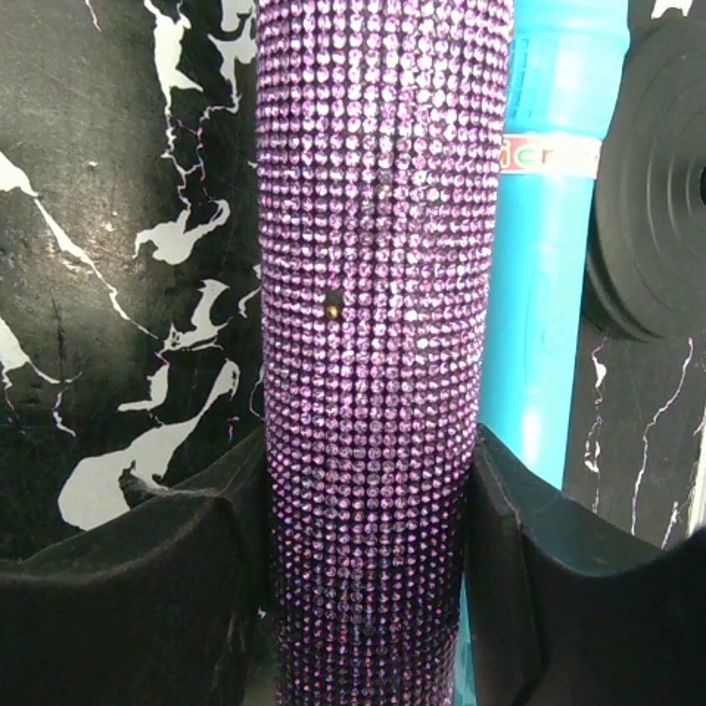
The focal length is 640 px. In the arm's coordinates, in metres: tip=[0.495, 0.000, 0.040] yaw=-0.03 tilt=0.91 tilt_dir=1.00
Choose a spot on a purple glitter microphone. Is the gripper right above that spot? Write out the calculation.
Purple glitter microphone: pixel (379, 70)
Where the gripper would land: (322, 416)
Error right in the picture ≈ -0.027 m (measured in the arm's xy plane; from this camera angle, the point appears right of the landing spot)
Error up in the picture ≈ 0.064 m
Picture right, in the arm's axes = (cos(yaw), sin(yaw)) = (cos(-0.03), sin(-0.03)) = (1.000, -0.030)
Picture up, in the arm's axes = (-sin(yaw), cos(yaw)) = (0.030, 1.000)
Move = error right × picture right + error up × picture up = -0.027 × (1.000, -0.030) + 0.064 × (0.030, 1.000) = (-0.025, 0.065) m
Target = tip + move = (0.495, 0.000) + (-0.025, 0.065) = (0.470, 0.065) m
Distance to move = √((-0.025)² + 0.065²) = 0.070 m
Lined up (within 0.02 m)? 0.070 ≥ 0.02, so no
